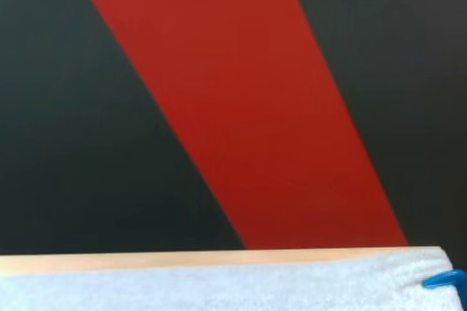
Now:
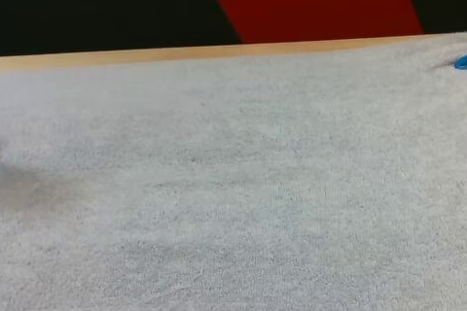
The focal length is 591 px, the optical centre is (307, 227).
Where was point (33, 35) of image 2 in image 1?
[33, 212]
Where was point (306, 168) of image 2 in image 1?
out of view
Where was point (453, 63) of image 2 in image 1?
[421, 282]
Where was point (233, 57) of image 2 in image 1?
[221, 266]
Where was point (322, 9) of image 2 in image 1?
[304, 197]
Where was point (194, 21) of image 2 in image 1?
[186, 204]
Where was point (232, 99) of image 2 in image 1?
out of view
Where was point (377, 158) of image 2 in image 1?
out of view
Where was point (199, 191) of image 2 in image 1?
out of view
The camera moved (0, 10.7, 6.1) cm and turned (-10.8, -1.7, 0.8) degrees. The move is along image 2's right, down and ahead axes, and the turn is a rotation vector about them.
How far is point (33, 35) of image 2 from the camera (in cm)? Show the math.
Same point in image 1: (33, 212)
Lens distortion: small
Without the rotation = (33, 212) rotated by (10.8, 1.7, -0.8) degrees = (47, 103)
Disparity in y = 103 - 35 = 68 px
Pixels from centre = 103 - 227 = -124 px
Depth = (focal length * move down - pixels from centre * move ahead) / disparity = (591 * 10.7 - (-124) * 6.1) / 68 = (6323.7 - (-756.4)) / 68 = 7080.1 / 68 = 104.1 cm
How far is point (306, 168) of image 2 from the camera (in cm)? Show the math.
Same point in image 1: out of view, so can't triangulate
Estimated depth: about 52.8 cm
